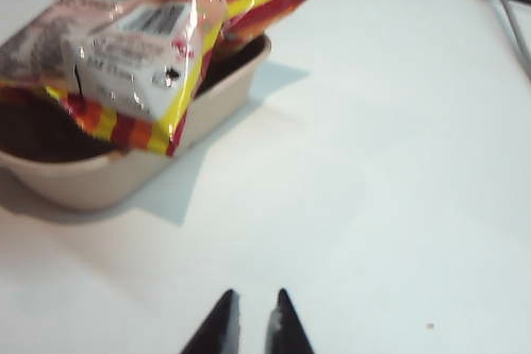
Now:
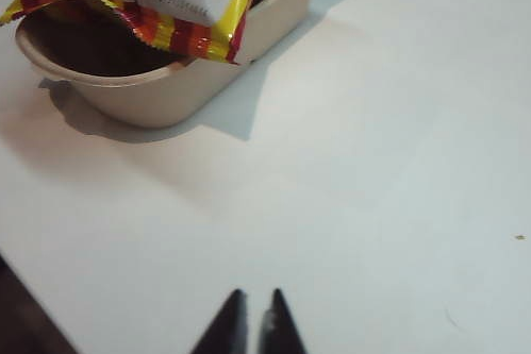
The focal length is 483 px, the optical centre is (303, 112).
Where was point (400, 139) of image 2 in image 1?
[325, 228]
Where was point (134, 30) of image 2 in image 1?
[76, 119]
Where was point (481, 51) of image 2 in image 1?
[400, 145]
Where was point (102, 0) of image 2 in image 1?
[47, 90]
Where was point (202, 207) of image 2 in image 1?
[130, 295]
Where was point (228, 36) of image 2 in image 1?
[169, 132]
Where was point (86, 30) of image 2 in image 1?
[27, 111]
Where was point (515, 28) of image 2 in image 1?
[430, 124]
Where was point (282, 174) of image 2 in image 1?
[212, 262]
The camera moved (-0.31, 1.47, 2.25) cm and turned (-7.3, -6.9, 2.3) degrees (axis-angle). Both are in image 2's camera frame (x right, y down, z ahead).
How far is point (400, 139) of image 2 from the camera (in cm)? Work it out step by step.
Match in image 1: (325, 228)
Lens distortion: small
Corrected for the turn = (325, 228) rotated by (7.3, 6.9, -2.3) degrees = (386, 163)
Parallax in y = 163 - 139 = 24 px
Pixels from centre = 163 - 112 = 51 px
Depth = (focal length * move down - pixels from centre * move ahead) / parallax = (483 * 1.47 - 51 * 2.25) / 24 = (710.01 - 114.75) / 24 = 595.26 / 24 = 24.8 cm
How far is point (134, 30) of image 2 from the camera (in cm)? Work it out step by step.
Match in image 1: (76, 119)
Lens distortion: small
Corrected for the turn = (76, 119) rotated by (7.3, 6.9, -2.3) degrees = (142, 66)
Parallax in y = 66 - 30 = 36 px
Pixels from centre = 66 - 112 = -46 px
Depth = (focal length * move down - pixels from centre * move ahead) / parallax = (483 * 1.47 - (-46) * 2.25) / 36 = (710.01 - (-103.5)) / 36 = 813.51 / 36 = 22.6 cm
